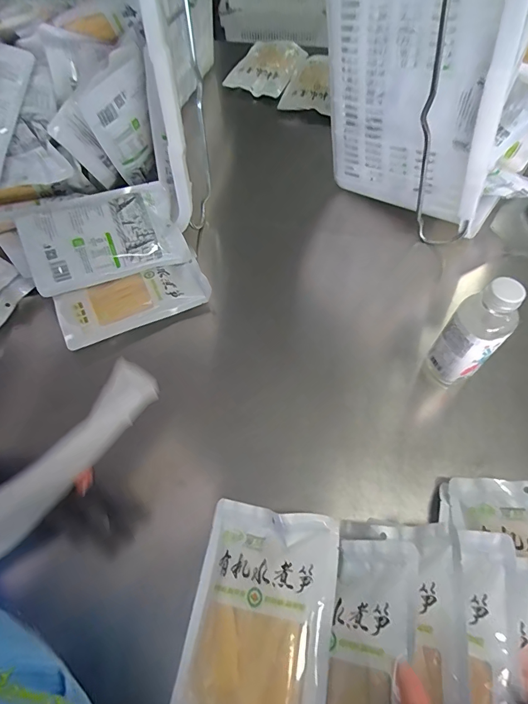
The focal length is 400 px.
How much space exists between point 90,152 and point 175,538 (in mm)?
649

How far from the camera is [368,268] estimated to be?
85.9 cm

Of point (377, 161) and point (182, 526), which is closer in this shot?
point (182, 526)

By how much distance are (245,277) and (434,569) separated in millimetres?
719

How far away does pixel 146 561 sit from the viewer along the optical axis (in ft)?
1.745

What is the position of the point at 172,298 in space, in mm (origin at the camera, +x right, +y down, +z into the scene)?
(-149, -87, 648)

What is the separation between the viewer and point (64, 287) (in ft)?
2.081

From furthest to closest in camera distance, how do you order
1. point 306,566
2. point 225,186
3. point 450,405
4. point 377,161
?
point 225,186 → point 377,161 → point 450,405 → point 306,566

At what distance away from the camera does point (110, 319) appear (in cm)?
63.3

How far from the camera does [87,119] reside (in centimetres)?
60.1

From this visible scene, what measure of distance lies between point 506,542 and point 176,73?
102.4cm

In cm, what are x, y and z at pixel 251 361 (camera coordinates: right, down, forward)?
(-3.0, 2.2, 95.6)

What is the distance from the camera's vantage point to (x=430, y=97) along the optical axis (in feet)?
1.811

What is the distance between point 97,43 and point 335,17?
1.270 ft

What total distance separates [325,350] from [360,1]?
24.49 inches

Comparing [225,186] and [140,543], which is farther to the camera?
[225,186]

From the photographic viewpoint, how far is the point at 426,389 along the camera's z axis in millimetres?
612

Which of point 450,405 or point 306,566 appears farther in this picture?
point 450,405

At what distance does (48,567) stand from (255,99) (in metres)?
1.093

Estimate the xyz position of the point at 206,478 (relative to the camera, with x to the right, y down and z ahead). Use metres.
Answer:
(-0.080, 0.175, 0.547)

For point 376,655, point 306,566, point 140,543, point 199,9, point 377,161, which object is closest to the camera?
point 376,655

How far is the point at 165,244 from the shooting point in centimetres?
69.1

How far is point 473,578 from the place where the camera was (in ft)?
1.263
